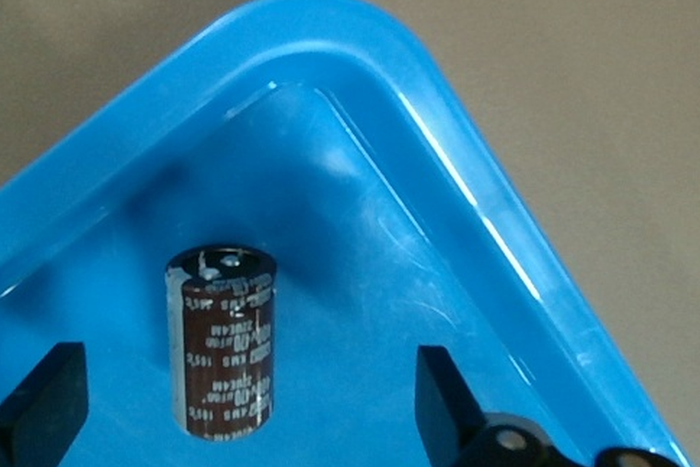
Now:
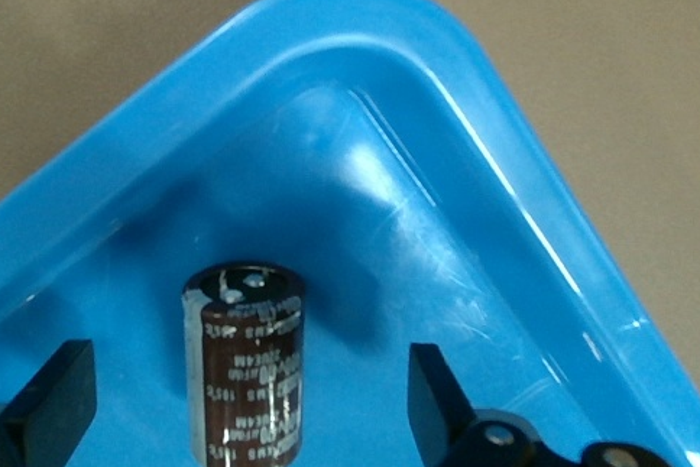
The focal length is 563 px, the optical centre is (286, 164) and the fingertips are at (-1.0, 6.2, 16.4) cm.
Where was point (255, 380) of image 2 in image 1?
[230, 348]
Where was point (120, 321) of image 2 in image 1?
[109, 296]
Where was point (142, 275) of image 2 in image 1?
[129, 253]
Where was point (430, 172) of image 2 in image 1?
[390, 165]
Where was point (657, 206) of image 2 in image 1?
[596, 196]
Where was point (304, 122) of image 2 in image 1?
[276, 117]
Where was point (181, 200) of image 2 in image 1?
[166, 185]
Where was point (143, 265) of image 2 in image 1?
[131, 244]
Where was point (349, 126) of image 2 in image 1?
[317, 122]
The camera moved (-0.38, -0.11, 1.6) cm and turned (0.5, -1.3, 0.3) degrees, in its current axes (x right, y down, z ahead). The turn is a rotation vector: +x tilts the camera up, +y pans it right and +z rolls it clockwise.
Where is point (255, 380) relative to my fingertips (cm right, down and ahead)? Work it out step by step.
In image 1: (230, 348)
Lens distortion: small
Corrected for the turn = (230, 348) rotated by (-0.5, 1.3, -0.3) degrees = (244, 353)
Shift in y = 353 - 380 = -27 px
Pixels from centre = 353 - 164 = 189 px
Depth = (focal length × move down - pixels from centre × move ahead) / shift = (563 × (-0.11) - 189 × 1.6) / (-27) = (-61.93 - 302.4) / (-27) = -364.33 / (-27) = 13.5 cm
Right of the camera = (x - centre x) × depth / focal length = (255 - 286) × 13.5 / 563 = -0.7 cm
Down from the camera = (y - centre y) × depth / focal length = (380 - 164) × 13.5 / 563 = 5.2 cm
Offset = (right, down, depth) - fingertips = (-0.7, 5.2, 13.5) - (-1.0, 6.2, 16.4) = (0.3, -1.0, -2.9) cm
If I closed now, would that point be between the fingertips? maybe
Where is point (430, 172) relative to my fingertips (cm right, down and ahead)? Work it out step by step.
In image 1: (390, 165)
Lens distortion: small
Corrected for the turn = (390, 165) rotated by (-0.5, 1.3, -0.3) degrees = (403, 169)
Shift in x = 403 - 430 = -27 px
Pixels from centre = 403 - 286 = 117 px
Depth = (focal length × move right - pixels from centre × move ahead) / shift = (563 × (-0.38) - 117 × 1.6) / (-27) = (-213.94 - 187.2) / (-27) = -401.14 / (-27) = 14.9 cm
Right of the camera = (x - centre x) × depth / focal length = (430 - 286) × 14.9 / 563 = 3.8 cm
Down from the camera = (y - centre y) × depth / focal length = (172 - 164) × 14.9 / 563 = 0.2 cm
Offset = (right, down, depth) - fingertips = (3.8, 0.2, 14.9) - (-1.0, 6.2, 16.4) = (4.8, -6.0, -1.5) cm
If I closed now, would that point be between the fingertips? no
